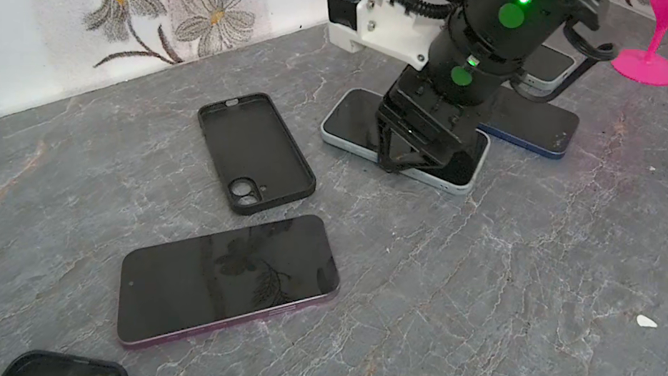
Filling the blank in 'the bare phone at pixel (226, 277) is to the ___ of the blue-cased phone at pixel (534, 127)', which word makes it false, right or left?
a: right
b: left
a: right
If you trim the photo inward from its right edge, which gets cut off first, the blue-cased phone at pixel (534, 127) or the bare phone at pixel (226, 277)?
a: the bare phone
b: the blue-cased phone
b: the blue-cased phone
